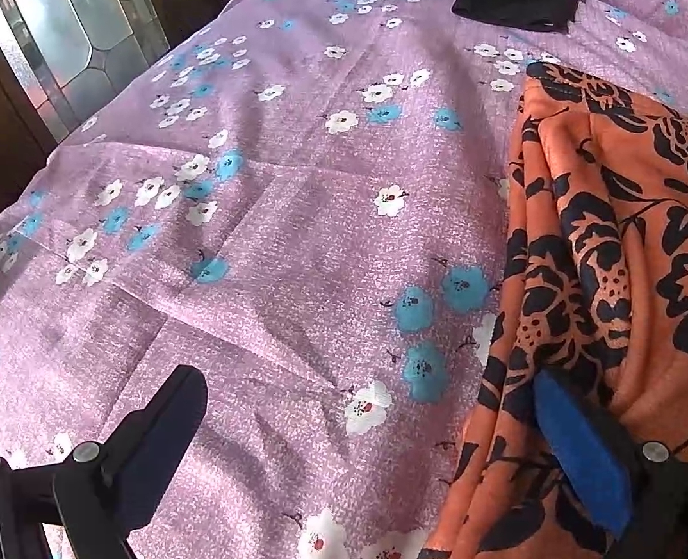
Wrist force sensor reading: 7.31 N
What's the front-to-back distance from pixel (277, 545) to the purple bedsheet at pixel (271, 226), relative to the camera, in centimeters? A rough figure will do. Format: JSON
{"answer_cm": 9}
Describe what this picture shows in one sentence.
Two gripper fingers reach over a purple sheet with white and blue flowers, with a folded orange cloth with a black floral pattern on the right and a small black item near the top.
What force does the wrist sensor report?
7.31 N
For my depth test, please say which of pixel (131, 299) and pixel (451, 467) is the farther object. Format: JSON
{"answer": "pixel (131, 299)"}
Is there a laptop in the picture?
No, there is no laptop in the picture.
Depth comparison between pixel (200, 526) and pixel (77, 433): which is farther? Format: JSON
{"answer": "pixel (77, 433)"}
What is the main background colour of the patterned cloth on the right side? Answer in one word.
Orange
